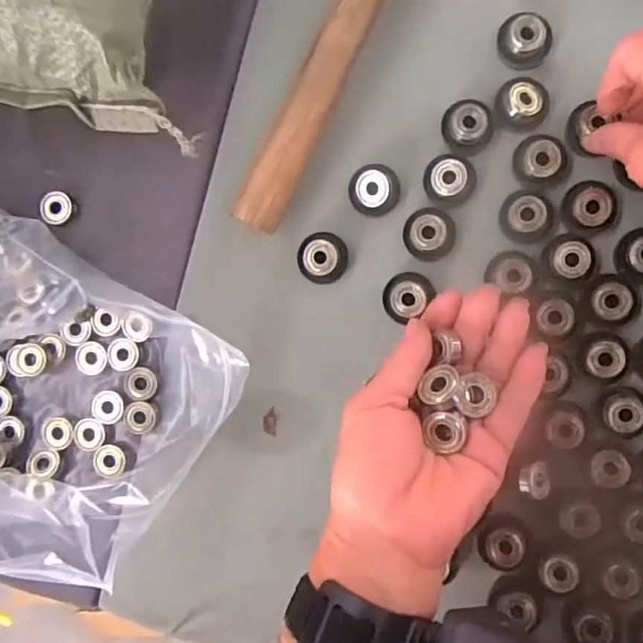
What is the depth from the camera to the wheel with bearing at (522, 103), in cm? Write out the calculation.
Edge pixels: (494, 103), (549, 103)
Real size parallel to the image plane ≈ 3.3 cm
Size in the image = 549 − 494 = 55 px
Focal length ≈ 570 px
Distance from the camera = focal length × real size / size in the image = 570 × 3.3 / 55 = 34.2 cm
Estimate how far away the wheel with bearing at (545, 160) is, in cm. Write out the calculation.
Edge pixels: (512, 160), (570, 160)
Real size parallel to the image plane ≈ 3.5 cm
Size in the image = 570 − 512 = 58 px
Distance from the camera = focal length × real size / size in the image = 570 × 3.5 / 58 = 34.4 cm
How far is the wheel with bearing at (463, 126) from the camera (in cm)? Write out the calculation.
Edge pixels: (469, 98), (470, 154)
Real size parallel to the image plane ≈ 3.4 cm
Size in the image = √((470 − 469)² + (154 − 98)²) = 56 px
Distance from the camera = focal length × real size / size in the image = 570 × 3.4 / 56 = 34.6 cm
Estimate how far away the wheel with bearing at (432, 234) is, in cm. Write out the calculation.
Edge pixels: (430, 207), (430, 261)
Real size parallel to the image plane ≈ 3.3 cm
Size in the image = 261 − 207 = 54 px
Distance from the camera = focal length × real size / size in the image = 570 × 3.3 / 54 = 34.8 cm
